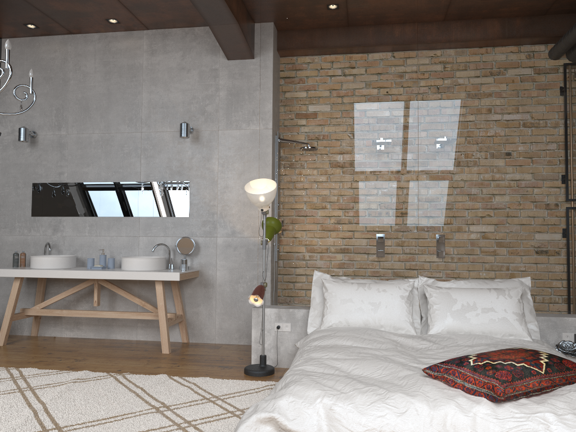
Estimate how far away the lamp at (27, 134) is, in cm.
550.9
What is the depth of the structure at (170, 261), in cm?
517.3
